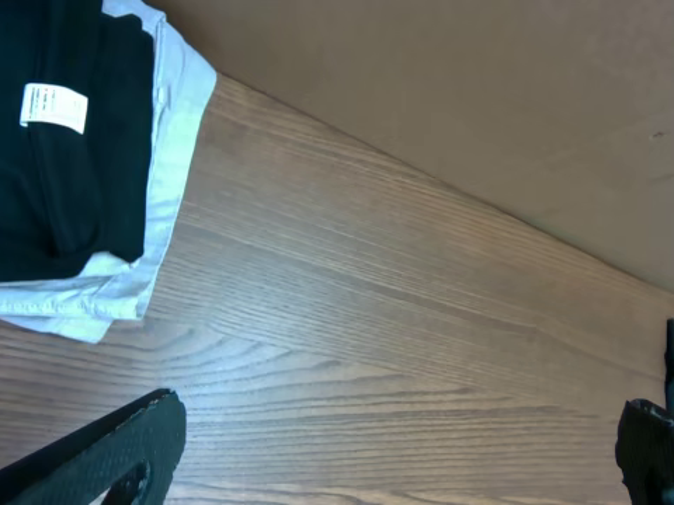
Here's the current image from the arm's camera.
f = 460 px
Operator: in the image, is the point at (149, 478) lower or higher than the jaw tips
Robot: lower
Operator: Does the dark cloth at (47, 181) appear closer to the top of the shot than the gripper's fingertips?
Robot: yes
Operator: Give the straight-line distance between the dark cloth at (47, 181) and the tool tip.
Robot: 28.4cm
